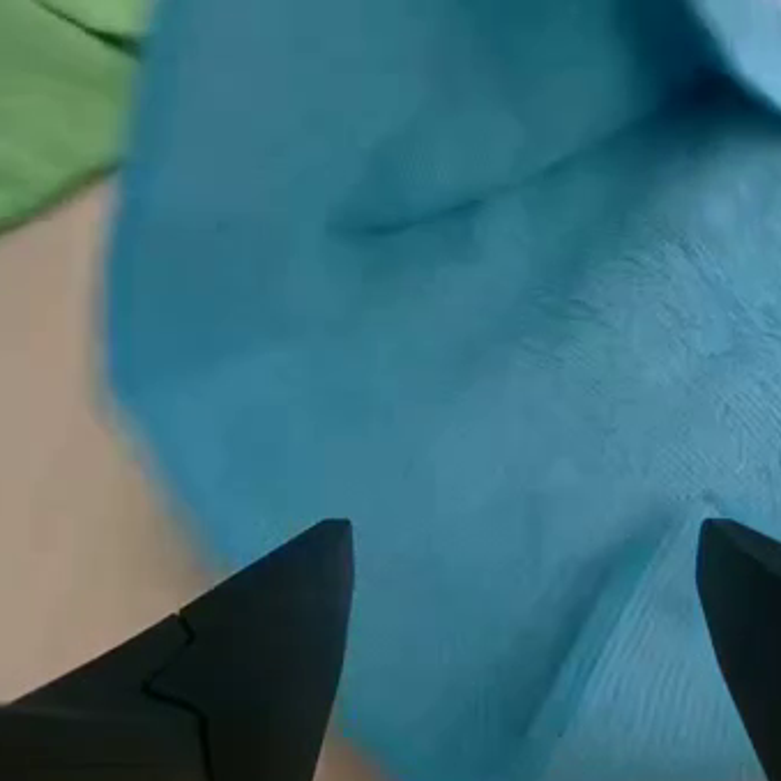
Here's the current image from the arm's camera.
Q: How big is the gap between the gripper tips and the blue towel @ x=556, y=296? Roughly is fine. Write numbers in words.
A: Eleven centimetres.
